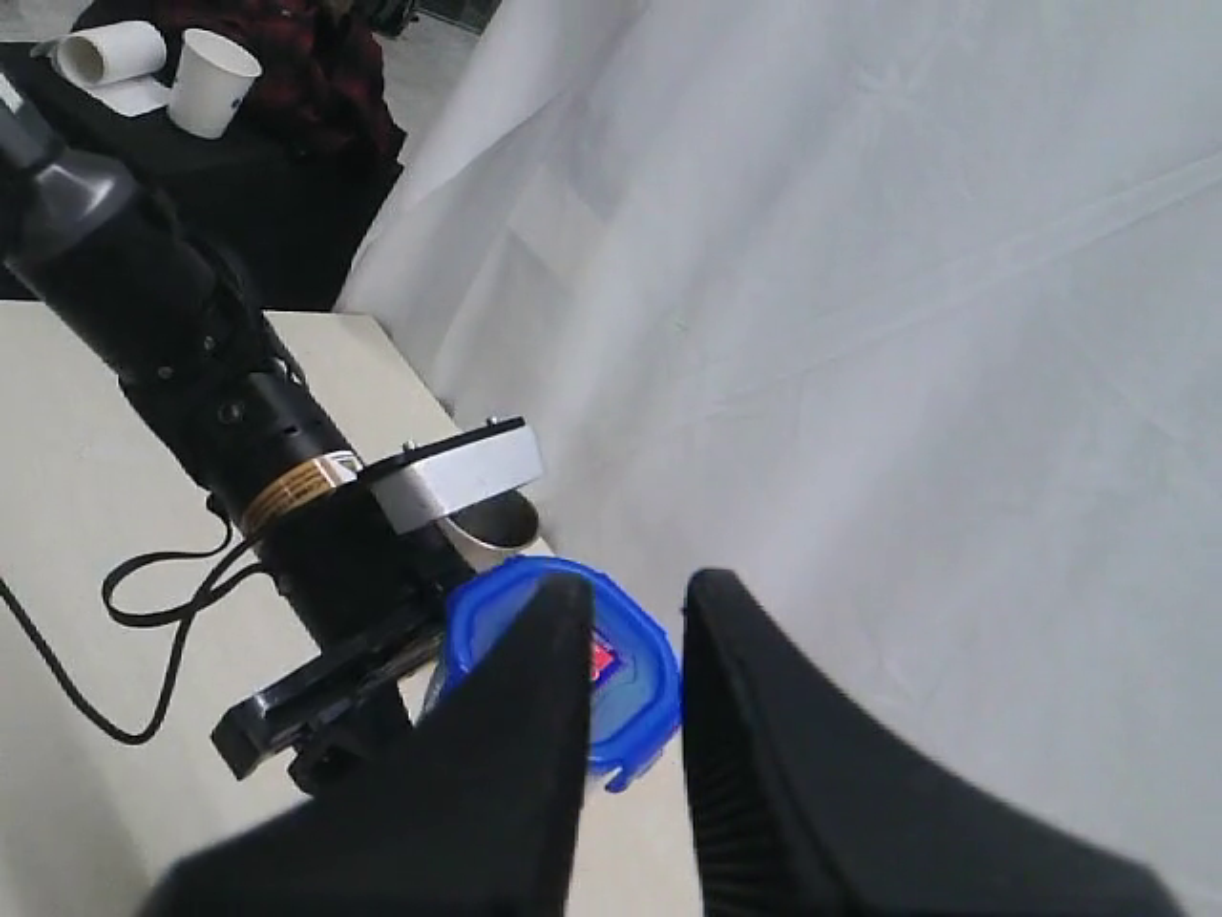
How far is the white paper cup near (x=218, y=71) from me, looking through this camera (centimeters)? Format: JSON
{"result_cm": 93.4}
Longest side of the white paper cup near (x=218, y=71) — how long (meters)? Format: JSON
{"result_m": 0.101}
